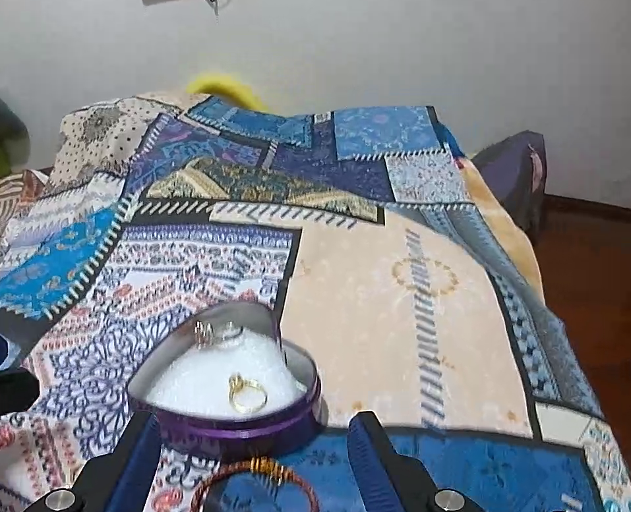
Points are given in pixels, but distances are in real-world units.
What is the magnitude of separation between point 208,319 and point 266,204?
163mm

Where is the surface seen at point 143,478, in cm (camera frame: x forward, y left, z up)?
(8.3, 4.1, -5.4)

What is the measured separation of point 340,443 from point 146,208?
0.990 feet

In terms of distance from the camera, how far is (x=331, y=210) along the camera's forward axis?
0.385 meters

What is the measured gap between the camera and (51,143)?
4.869 feet

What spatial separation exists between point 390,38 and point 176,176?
3.909ft

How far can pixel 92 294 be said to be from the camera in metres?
0.305

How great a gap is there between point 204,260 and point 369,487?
0.898 ft

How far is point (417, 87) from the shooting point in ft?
4.558

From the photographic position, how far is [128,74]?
53.11 inches

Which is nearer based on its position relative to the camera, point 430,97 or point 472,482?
point 472,482

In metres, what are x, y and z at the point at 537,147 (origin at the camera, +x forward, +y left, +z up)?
(1.250, -0.788, 0.404)

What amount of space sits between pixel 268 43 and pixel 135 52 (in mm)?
498

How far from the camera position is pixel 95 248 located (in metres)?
0.349

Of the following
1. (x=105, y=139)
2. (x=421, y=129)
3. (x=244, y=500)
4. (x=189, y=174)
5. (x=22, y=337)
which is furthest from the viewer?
(x=421, y=129)

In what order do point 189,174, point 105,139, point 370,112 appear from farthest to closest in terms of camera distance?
1. point 370,112
2. point 105,139
3. point 189,174

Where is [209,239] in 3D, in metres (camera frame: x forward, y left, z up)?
(0.351, 0.093, 0.016)

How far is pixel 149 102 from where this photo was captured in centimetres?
70.8

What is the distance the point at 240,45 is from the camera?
131.1cm

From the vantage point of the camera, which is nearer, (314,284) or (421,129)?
(314,284)

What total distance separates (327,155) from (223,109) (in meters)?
0.301

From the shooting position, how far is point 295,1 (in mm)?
1219

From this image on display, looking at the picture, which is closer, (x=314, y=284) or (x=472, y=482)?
(x=472, y=482)
